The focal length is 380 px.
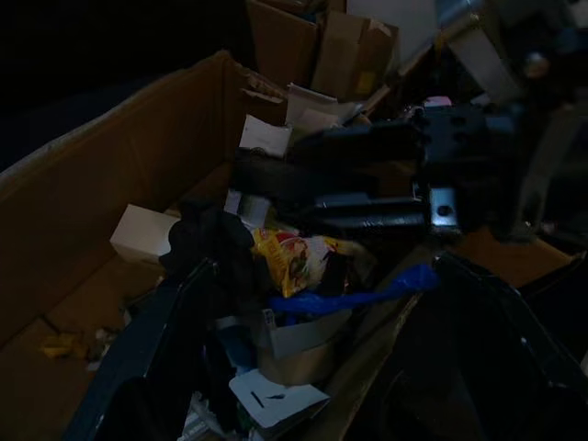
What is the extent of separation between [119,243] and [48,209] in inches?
3.11

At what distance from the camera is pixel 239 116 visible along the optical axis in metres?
0.427

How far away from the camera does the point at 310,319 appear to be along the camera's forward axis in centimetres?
34.0

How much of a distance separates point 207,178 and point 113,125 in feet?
0.600

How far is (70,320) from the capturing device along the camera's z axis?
15.35 inches

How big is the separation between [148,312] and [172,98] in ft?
1.093

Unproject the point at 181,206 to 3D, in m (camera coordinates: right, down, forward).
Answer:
(-0.109, -0.011, 0.352)

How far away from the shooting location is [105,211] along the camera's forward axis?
0.376 m

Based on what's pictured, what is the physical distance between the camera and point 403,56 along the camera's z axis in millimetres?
1092

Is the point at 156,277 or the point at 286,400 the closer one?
the point at 286,400

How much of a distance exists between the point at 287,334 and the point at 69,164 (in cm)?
22.8

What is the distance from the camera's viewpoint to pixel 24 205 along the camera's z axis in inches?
11.34

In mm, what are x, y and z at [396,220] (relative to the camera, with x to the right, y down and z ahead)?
(40, 1, 153)

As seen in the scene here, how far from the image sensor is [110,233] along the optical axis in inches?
15.90

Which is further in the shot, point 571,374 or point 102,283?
point 102,283

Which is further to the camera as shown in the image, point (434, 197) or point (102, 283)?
point (102, 283)

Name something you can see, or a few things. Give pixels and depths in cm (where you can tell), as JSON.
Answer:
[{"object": "blue strip", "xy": [369, 296]}, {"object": "yellow wrapper", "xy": [294, 258], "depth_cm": 36.8}]

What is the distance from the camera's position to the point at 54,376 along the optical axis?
35.8 cm
